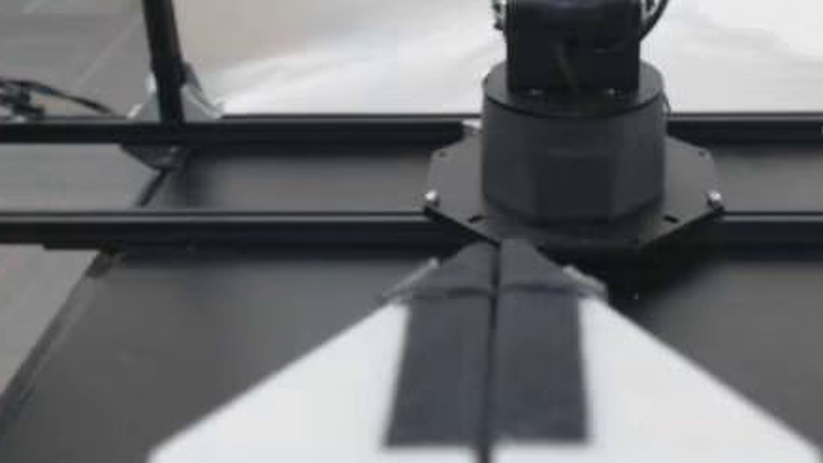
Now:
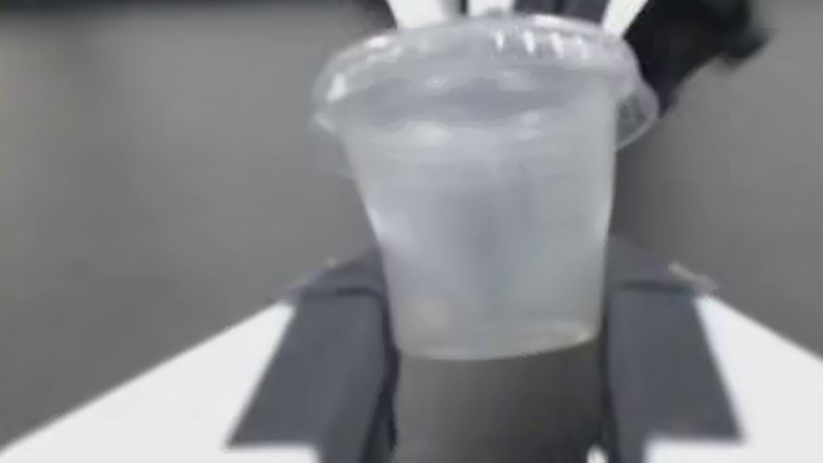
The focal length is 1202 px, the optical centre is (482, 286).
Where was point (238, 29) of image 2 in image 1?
[346, 290]
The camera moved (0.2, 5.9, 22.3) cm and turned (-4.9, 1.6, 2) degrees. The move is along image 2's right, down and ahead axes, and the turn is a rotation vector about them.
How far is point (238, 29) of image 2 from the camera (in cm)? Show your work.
Match in image 1: (346, 290)
Lens distortion: small
Without the rotation = (346, 290) rotated by (4.9, -1.6, -2) degrees = (310, 192)
Shift in y = 192 − 29 = 163 px
Pixels from centre = 192 − 286 = -94 px
Depth = (focal length × move down − pixels from centre × move ahead) / shift = (1202 × 5.9 − (-94) × 22.3) / 163 = (7091.8 − (-2096.2)) / 163 = 9188 / 163 = 56.4 cm
